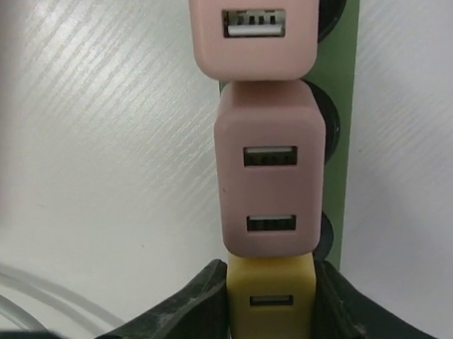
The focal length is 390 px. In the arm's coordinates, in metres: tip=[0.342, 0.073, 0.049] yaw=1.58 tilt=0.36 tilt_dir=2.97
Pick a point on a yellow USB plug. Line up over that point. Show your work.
Yellow USB plug: pixel (270, 289)
Spot straight below the gripper: (270, 263)
Offset right in the picture ≈ -0.002 m
Offset up in the picture ≈ 0.019 m (as if seen from straight overhead; perspective puts the point's pixel below the landing spot)
Picture right, in the arm's axes = (cos(yaw), sin(yaw)) = (cos(1.58), sin(1.58)) = (-0.009, 1.000)
Picture up, in the arm's axes = (-sin(yaw), cos(yaw)) = (-1.000, -0.009)
Move = offset right × picture right + offset up × picture up = -0.002 × (-0.009, 1.000) + 0.019 × (-1.000, -0.009) = (-0.019, -0.002) m
Target = tip + move = (0.342, 0.073) + (-0.019, -0.002) = (0.323, 0.071) m
Distance to move = √((-0.019)² + (-0.002)²) = 0.019 m
Lined up to begin with (within 0.02 m)? 0.019 < 0.02, so yes
